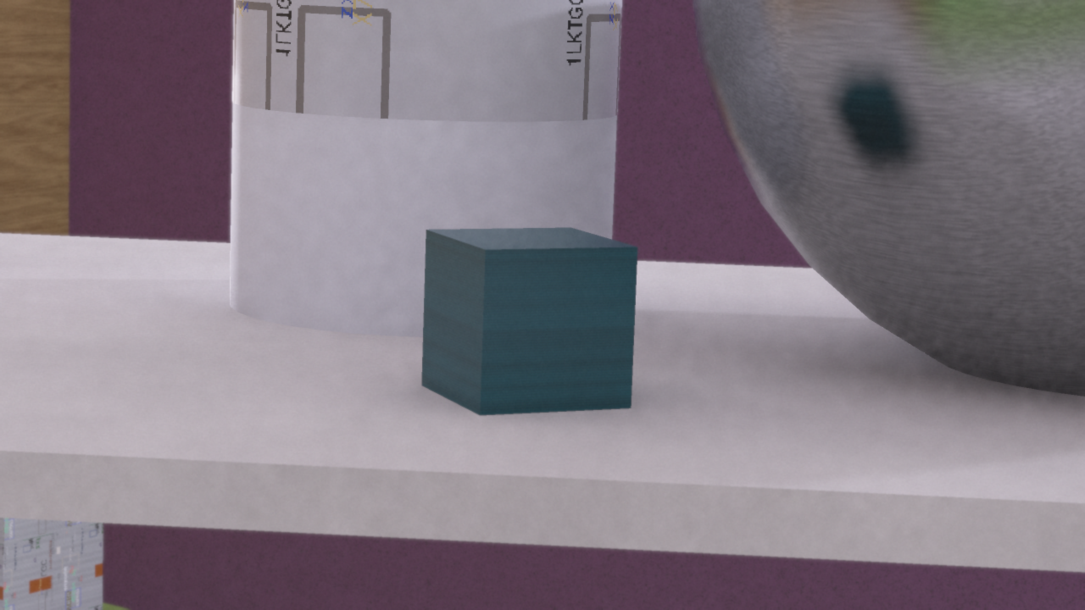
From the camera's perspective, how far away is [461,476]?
0.320 metres

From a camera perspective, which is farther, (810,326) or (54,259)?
(54,259)

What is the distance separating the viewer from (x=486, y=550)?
13.599 ft

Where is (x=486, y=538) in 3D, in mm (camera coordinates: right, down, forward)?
(-8, 32, 321)

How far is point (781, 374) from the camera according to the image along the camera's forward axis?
16.00 inches

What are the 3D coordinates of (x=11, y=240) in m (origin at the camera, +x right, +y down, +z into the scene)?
(-0.125, -0.015, 0.551)

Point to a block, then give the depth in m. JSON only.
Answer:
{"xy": [529, 319], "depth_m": 0.361}

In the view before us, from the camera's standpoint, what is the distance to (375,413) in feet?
1.179

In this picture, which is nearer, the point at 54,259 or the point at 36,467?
the point at 36,467

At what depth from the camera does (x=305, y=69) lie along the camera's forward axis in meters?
0.431

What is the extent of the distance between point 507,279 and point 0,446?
3.18 inches

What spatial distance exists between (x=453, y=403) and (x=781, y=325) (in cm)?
11.1

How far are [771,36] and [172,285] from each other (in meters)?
0.161

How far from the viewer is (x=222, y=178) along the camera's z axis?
4398 millimetres

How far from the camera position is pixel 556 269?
0.362 m

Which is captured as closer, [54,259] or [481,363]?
[481,363]

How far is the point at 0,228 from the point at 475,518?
4.290m

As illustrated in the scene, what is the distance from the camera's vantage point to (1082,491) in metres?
0.323
